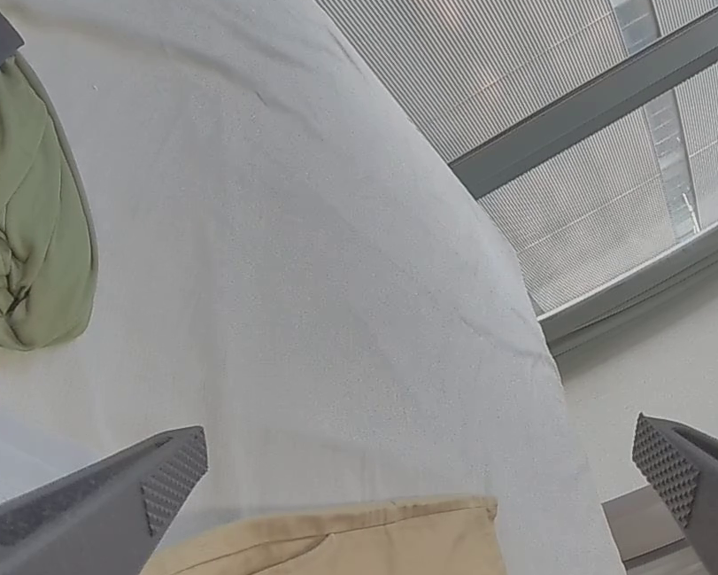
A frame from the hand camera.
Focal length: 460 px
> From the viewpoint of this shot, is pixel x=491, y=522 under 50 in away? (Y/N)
Y.
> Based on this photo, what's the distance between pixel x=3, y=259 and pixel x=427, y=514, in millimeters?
Straight-line distance, pixel x=3, y=259 to pixel x=427, y=514: 401 mm.
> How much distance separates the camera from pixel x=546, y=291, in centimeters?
From the viewpoint of this photo, pixel x=546, y=291 is 199.7 cm away.
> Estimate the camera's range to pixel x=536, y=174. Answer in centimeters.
Looking through the camera, pixel x=536, y=174 is about 148.3 cm away.
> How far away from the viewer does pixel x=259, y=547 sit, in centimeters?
Pixel x=259, y=547 lies at roughly 26.1 cm from the camera.
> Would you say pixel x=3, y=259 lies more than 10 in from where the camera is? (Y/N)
N.
